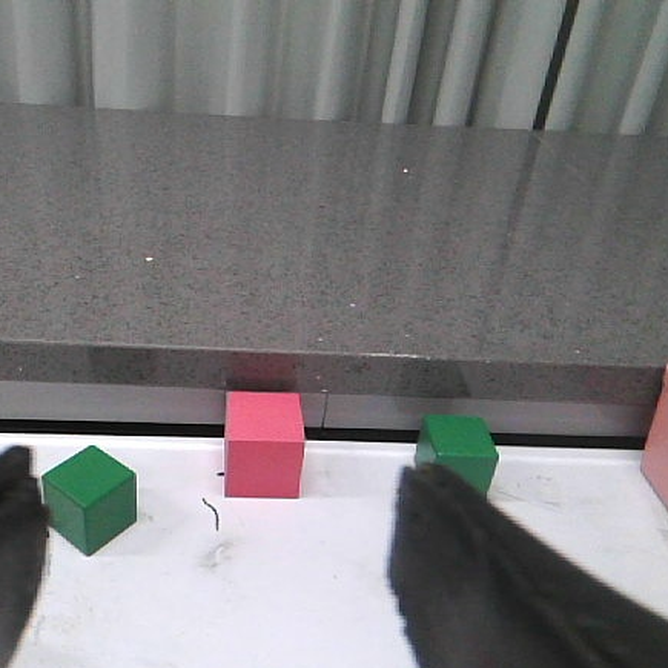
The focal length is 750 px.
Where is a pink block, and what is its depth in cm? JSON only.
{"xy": [266, 429], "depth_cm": 57.6}
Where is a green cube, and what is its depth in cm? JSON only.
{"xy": [91, 490], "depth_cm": 52.9}
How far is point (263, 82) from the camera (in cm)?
113.2
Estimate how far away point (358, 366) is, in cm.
61.3
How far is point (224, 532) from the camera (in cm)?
56.7
